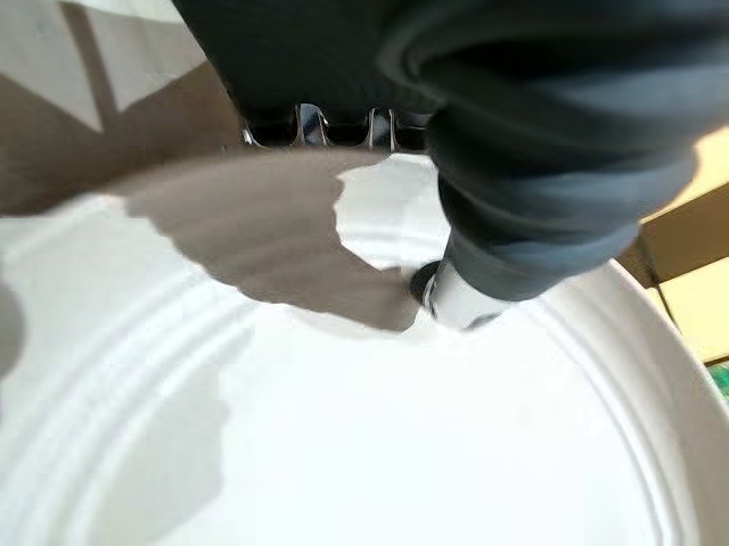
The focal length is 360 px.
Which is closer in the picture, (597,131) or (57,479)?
(597,131)

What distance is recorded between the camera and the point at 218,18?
2.37 inches

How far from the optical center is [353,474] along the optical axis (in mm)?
94

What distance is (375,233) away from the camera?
0.113 metres

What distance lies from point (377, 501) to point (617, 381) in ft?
0.304

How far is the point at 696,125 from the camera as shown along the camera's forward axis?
40mm

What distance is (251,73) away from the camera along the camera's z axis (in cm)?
7.3

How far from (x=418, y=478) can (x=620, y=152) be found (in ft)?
0.290

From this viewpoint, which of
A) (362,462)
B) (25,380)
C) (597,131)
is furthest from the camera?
(362,462)

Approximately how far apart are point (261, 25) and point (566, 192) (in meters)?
0.057

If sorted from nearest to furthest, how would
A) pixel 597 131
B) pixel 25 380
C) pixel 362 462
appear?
pixel 597 131, pixel 25 380, pixel 362 462

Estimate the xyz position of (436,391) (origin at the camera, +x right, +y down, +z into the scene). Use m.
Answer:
(0.019, 0.030, 0.106)

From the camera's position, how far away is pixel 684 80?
0.120 feet

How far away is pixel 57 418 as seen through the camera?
0.067 meters

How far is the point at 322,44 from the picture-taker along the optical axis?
0.062m

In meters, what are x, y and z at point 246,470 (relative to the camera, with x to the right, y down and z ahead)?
(-0.030, 0.043, 0.087)

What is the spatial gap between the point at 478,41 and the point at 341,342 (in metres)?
0.080

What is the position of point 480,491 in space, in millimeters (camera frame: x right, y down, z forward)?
(31, 57, 102)

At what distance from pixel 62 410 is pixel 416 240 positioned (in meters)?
0.101

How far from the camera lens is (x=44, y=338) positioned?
6.7cm

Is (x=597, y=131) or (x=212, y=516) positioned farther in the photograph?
(x=212, y=516)

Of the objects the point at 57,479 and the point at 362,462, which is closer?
the point at 57,479

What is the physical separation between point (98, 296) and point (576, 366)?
0.411ft
